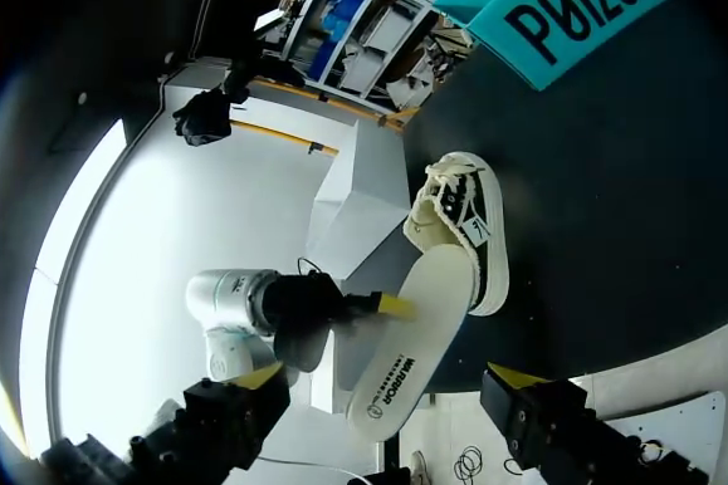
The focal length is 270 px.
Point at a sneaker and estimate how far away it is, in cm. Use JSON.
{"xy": [455, 210], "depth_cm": 30.4}
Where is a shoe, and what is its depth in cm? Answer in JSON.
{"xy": [419, 476], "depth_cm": 121.0}
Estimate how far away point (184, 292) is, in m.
1.234
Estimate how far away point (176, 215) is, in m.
1.301
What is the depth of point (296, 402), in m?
1.402
